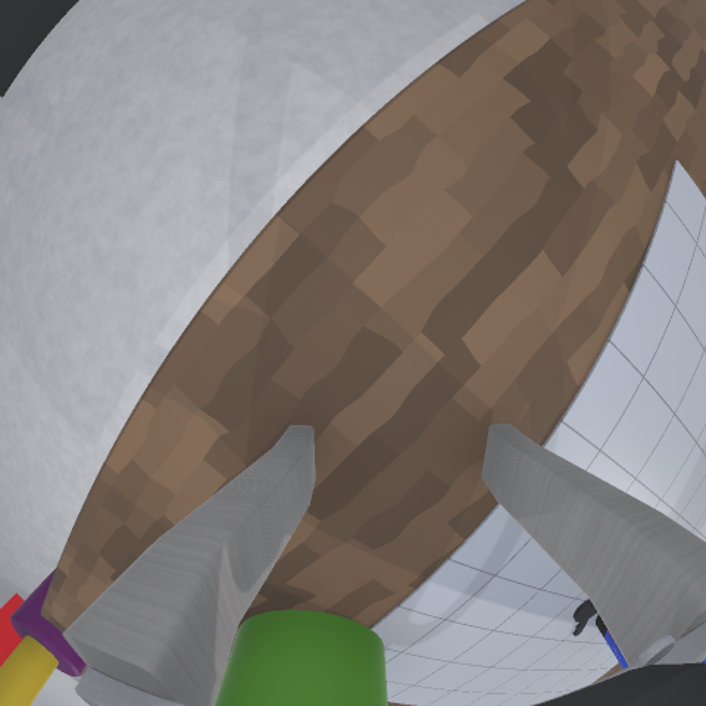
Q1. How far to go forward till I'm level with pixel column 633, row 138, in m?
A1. 0.006 metres

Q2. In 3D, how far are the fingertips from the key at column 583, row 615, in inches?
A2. 7.0 inches

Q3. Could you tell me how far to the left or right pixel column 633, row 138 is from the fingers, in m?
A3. 0.105 metres right

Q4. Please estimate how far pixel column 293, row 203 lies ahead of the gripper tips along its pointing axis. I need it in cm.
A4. 0.5 centimetres

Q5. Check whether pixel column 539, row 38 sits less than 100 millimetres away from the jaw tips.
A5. Nope

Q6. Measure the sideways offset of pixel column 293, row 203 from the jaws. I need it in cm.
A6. 3.7 centimetres left

